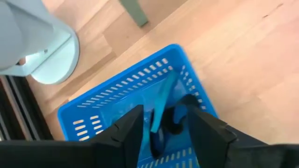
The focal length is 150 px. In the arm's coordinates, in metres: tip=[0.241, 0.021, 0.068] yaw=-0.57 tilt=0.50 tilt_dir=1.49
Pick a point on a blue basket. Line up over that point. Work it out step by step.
Blue basket: at (93, 118)
Going straight down, the gripper lands at: (174, 106)
Gap right in the image ≈ -0.108 m
Gap up in the image ≈ -0.017 m
Image right, in the arm's axes = (cos(yaw), sin(yaw)) = (cos(-0.57), sin(-0.57)) = (0.842, -0.540)
Image up, in the arm's axes = (-sin(yaw), cos(yaw)) = (0.540, 0.842)
Move = gap right × image right + gap up × image up = -0.108 × (0.842, -0.540) + (-0.017) × (0.540, 0.842) = (-0.100, 0.044) m
New position = tip + move = (0.241, 0.021) + (-0.100, 0.044) = (0.141, 0.065) m
Length of the move = √((-0.100)² + 0.044²) = 0.109 m
Lined up before moving (within 0.02 m)? 0.109 ≥ 0.02, so no
